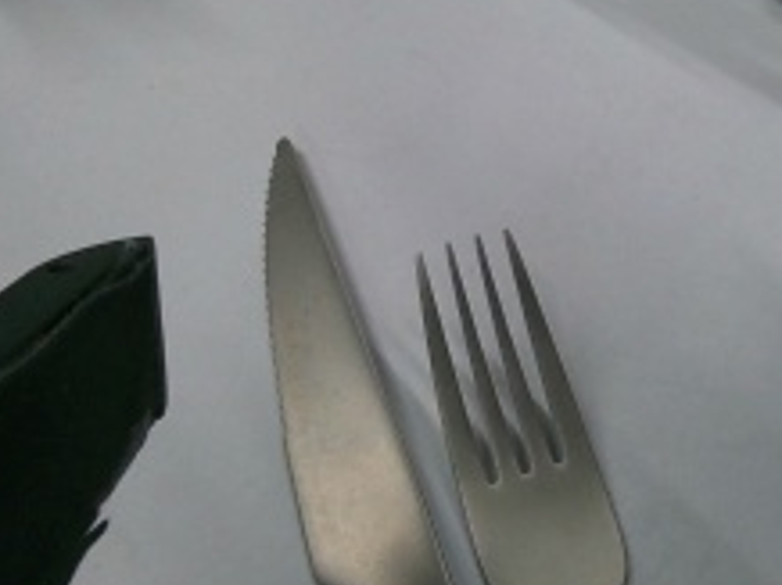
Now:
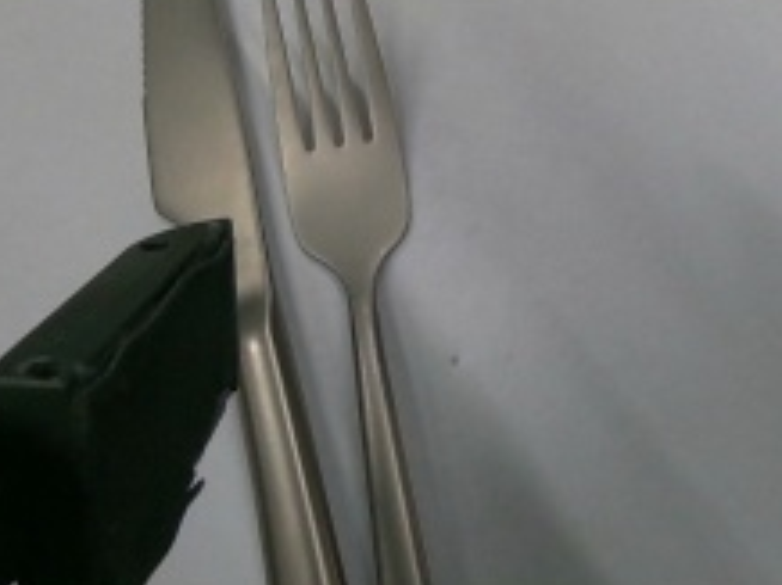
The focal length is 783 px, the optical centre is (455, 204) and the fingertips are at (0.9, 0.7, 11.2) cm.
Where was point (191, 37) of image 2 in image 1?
[331, 359]
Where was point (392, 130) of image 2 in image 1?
[584, 446]
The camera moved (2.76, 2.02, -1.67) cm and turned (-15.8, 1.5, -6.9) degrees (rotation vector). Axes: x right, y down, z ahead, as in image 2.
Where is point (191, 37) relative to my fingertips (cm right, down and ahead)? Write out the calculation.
In image 1: (331, 359)
Lens distortion: small
Corrected for the turn = (331, 359) rotated by (15.8, -1.5, 6.9) degrees = (307, 125)
Disparity in x = 307 − 191 = 116 px
Pixels from centre = 307 − 455 = -148 px
Depth = (focal length × move right − pixels from centre × move ahead) / disparity = (783 × 2.76 − (-148) × (-1.67)) / 116 = (2161.08 − 247.16) / 116 = 1913.92 / 116 = 16.5 cm
Right of the camera = (x − centre x) × depth / focal length = (191 − 455) × 16.5 / 783 = -5.6 cm
Down from the camera = (y − centre y) × depth / focal length = (37 − 204) × 16.5 / 783 = -3.5 cm
Offset = (right, down, depth) − fingertips = (-5.6, -3.5, 16.5) − (0.9, 0.7, 11.2) = (-6.5, -4.2, 5.3) cm
Would closing now pinch that exact spot? no
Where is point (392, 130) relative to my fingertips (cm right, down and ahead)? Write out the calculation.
In image 1: (584, 446)
Lens distortion: small
Corrected for the turn = (584, 446) rotated by (15.8, -1.5, 6.9) degrees = (542, 234)
Disparity in x = 542 − 392 = 150 px
Pixels from centre = 542 − 455 = 87 px
Depth = (focal length × move right − pixels from centre × move ahead) / disparity = (783 × 2.76 − 87 × (-1.67)) / 150 = (2161.08 − (-145.29)) / 150 = 2306.37 / 150 = 15.4 cm
Right of the camera = (x − centre x) × depth / focal length = (392 − 455) × 15.4 / 783 = -1.2 cm
Down from the camera = (y − centre y) × depth / focal length = (130 − 204) × 15.4 / 783 = -1.5 cm
Offset = (right, down, depth) − fingertips = (-1.2, -1.5, 15.4) − (0.9, 0.7, 11.2) = (-2.1, -2.2, 4.2) cm
Would closing now pinch that exact spot? no
